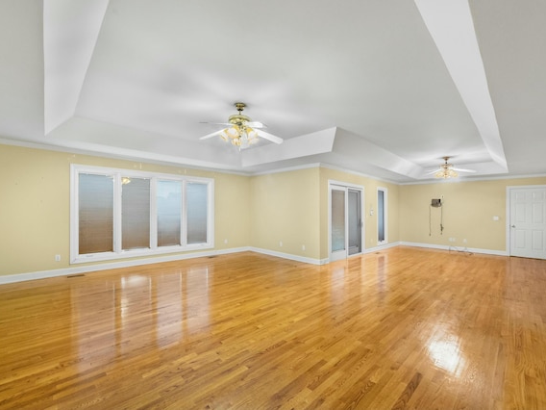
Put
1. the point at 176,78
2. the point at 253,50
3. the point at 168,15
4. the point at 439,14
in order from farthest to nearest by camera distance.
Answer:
the point at 176,78 > the point at 253,50 > the point at 168,15 > the point at 439,14

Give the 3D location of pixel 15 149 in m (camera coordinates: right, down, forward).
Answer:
(-4.89, -1.06, 5.00)

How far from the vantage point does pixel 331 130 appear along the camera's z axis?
464 centimetres

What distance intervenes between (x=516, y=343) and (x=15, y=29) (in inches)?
210

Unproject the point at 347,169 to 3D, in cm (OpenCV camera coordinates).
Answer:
(215, -101, 714)

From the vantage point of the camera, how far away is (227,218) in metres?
7.98

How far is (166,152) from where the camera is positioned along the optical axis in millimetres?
5649

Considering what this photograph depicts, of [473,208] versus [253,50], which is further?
[473,208]

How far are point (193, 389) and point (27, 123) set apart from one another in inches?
182

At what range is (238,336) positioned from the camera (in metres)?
2.77

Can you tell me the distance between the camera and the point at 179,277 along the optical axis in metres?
5.16

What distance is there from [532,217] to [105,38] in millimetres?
10435

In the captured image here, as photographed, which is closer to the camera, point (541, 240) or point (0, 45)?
point (0, 45)

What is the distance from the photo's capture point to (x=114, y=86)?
3.20 meters

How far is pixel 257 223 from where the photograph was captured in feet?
26.8

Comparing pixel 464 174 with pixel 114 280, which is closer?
pixel 114 280

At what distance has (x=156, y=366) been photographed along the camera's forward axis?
2257 mm

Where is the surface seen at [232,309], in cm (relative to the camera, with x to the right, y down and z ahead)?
(-56, 145, 352)

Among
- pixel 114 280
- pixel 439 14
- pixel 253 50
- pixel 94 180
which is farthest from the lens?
pixel 94 180

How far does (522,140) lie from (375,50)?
3.44m

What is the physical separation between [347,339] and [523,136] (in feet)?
13.0

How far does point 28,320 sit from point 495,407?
485 cm

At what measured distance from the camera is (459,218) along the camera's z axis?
8312 millimetres
